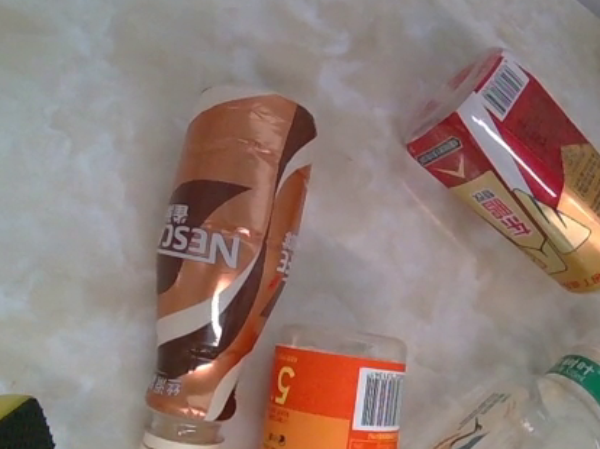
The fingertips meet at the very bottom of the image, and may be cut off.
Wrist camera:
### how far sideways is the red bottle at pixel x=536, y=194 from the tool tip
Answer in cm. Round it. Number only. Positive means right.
11

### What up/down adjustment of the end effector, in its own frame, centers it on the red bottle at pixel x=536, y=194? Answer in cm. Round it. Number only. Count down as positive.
5

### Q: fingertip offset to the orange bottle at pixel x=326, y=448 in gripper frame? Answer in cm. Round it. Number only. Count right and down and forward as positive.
(0, 11, 9)

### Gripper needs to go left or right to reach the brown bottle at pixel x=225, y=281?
left

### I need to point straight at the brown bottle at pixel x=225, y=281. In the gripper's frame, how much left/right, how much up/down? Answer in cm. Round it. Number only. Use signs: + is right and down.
(-4, 5)

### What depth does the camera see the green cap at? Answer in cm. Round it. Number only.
29

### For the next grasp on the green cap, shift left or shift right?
right

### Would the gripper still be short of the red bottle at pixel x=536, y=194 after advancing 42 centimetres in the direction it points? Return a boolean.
False

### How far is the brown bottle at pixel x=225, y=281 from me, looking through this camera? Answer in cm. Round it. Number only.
22

